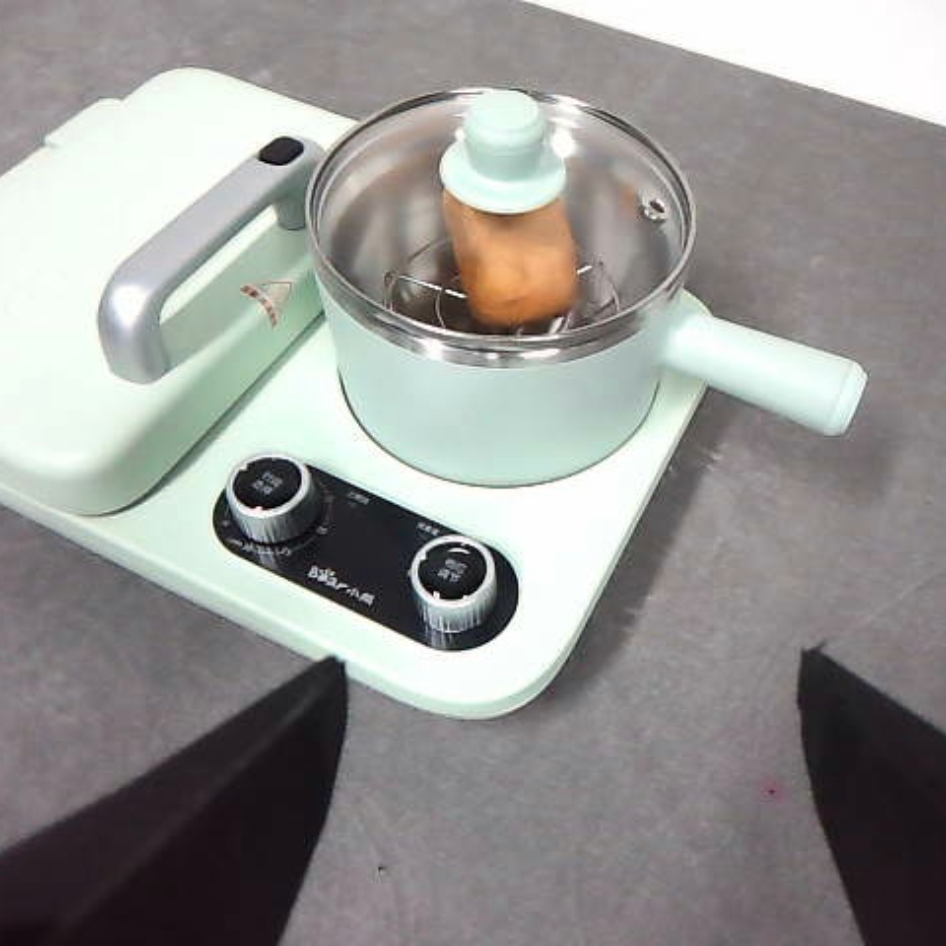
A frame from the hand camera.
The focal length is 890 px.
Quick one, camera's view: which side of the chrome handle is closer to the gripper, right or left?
right

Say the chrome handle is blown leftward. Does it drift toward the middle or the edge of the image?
the edge

